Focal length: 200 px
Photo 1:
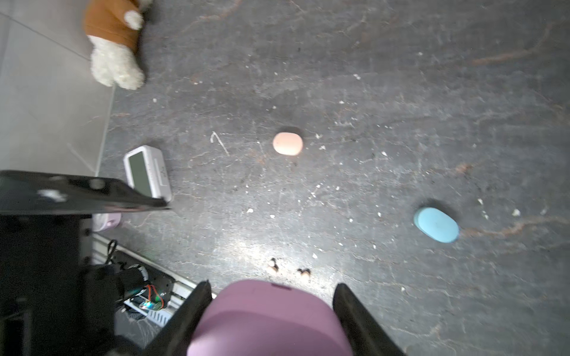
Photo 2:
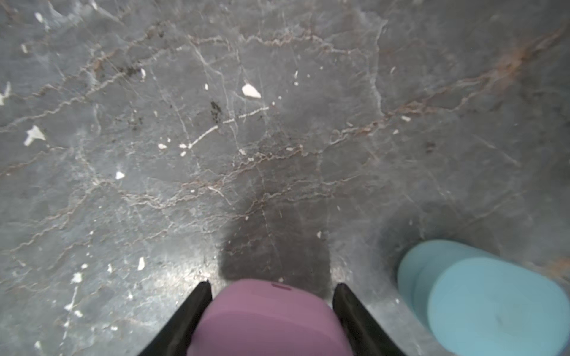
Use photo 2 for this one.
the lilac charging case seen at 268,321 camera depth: 6.8 centimetres
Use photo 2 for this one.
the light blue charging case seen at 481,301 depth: 7.8 centimetres
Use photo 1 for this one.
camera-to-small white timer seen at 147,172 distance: 46.6 centimetres
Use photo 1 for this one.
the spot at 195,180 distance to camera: 48.4 centimetres
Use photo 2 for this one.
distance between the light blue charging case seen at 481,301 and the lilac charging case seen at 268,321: 8.4 centimetres
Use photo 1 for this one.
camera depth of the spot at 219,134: 46.9 centimetres
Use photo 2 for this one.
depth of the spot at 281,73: 9.5 centimetres
